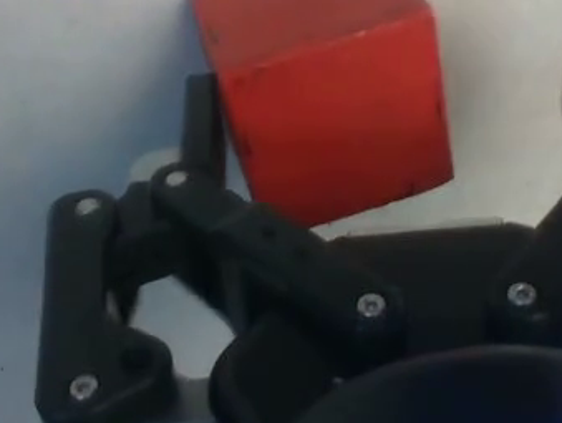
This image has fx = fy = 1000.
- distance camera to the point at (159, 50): 10.3 inches.
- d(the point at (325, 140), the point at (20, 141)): 3.6 inches.
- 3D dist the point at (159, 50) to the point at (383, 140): 2.7 inches.
